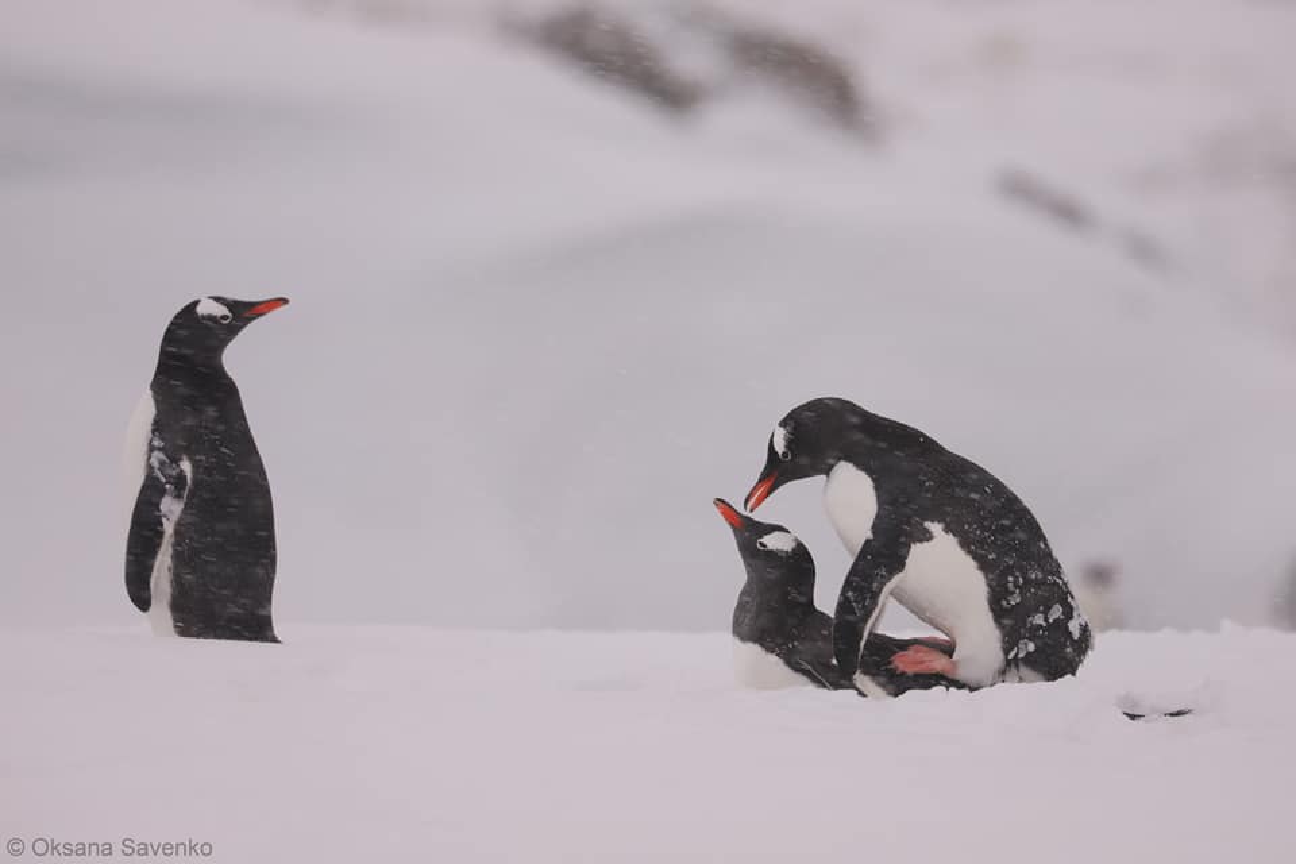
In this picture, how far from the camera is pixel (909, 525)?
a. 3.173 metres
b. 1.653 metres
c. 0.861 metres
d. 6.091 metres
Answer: a
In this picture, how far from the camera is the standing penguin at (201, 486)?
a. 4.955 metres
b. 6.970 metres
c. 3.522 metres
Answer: c
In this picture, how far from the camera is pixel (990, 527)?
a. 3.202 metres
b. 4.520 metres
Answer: a
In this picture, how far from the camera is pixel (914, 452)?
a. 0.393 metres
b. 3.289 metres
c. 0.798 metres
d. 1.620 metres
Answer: b
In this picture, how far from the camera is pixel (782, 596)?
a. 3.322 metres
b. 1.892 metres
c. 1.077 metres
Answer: a
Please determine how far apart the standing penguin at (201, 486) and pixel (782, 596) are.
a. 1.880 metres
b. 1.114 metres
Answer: b
